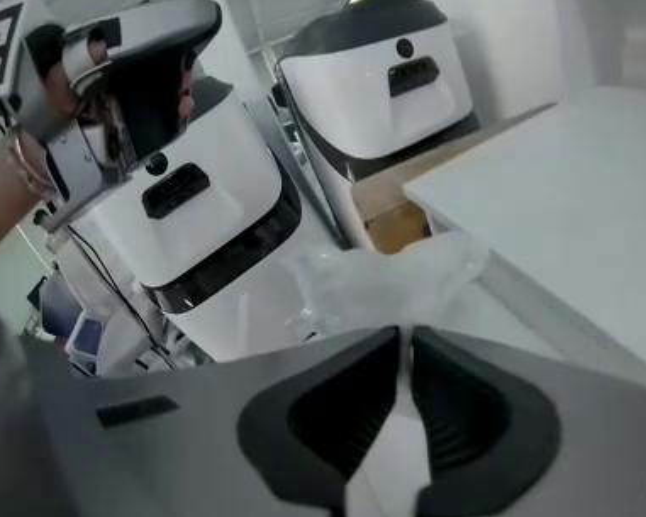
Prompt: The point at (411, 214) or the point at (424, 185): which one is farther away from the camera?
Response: point at (411, 214)

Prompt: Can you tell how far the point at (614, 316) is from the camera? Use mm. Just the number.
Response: 90

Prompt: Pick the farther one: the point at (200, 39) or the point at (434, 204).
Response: point at (434, 204)

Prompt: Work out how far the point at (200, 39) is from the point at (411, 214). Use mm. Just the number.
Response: 391

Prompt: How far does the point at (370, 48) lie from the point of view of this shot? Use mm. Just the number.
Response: 477

